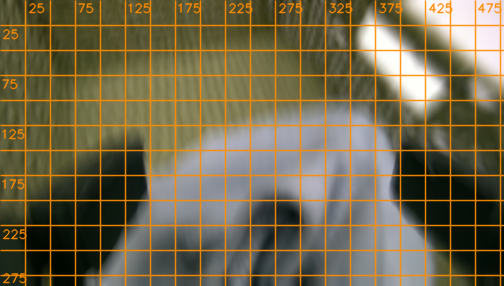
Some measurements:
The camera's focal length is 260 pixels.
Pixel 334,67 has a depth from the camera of 25 cm.
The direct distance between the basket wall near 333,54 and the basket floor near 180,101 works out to 16 cm.
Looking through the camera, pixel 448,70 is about 15 cm away.
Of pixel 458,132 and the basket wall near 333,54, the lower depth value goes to pixel 458,132.
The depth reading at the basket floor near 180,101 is 26 cm.
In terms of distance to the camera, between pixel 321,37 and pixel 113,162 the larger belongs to pixel 321,37.
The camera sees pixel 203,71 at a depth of 28 cm.
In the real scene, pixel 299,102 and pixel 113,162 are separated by 22 cm, point to point.
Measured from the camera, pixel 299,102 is 26 cm away.
